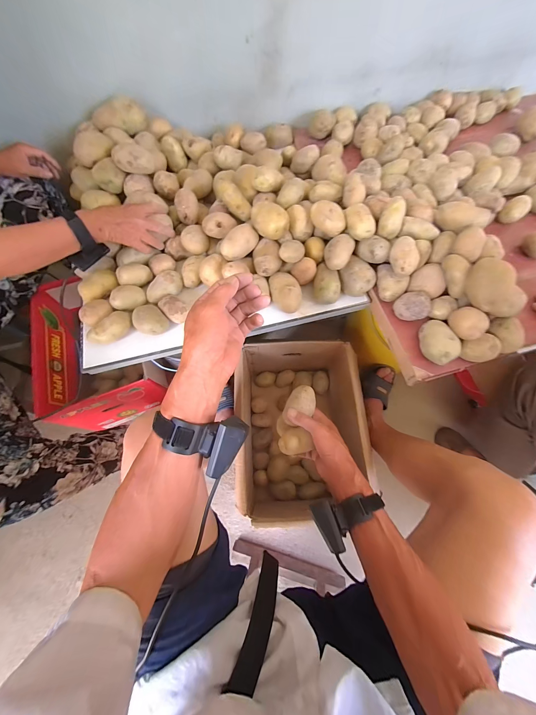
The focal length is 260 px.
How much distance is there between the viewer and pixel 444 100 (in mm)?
731

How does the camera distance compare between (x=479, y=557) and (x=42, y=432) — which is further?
(x=42, y=432)

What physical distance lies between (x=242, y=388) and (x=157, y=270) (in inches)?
12.71

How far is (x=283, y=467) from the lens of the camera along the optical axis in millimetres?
751

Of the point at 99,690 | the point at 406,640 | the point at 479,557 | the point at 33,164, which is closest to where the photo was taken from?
the point at 99,690

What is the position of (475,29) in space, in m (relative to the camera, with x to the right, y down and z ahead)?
(0.544, -0.861, 0.693)

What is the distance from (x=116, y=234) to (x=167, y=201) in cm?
17.4

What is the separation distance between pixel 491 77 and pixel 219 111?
0.816m

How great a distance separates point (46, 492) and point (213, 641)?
0.377m

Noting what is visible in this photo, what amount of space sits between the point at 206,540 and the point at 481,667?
1.069 ft

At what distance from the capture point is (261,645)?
13.40 inches

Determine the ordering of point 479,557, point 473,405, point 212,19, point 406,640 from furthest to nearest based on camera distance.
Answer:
point 473,405 → point 212,19 → point 479,557 → point 406,640

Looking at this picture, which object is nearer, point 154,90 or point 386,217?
point 386,217

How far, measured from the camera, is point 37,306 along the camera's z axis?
0.739 metres

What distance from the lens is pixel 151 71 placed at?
1.941 feet

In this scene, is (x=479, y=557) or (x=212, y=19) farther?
(x=212, y=19)

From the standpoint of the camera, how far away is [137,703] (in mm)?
304

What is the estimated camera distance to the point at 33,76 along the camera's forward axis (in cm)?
60.4

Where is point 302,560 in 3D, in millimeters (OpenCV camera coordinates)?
(94, 545, 711)

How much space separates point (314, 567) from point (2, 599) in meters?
0.813

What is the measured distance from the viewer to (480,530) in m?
0.350

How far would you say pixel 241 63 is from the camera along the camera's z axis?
599 millimetres

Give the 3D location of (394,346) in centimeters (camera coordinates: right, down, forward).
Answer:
(25.4, -2.1, 53.2)
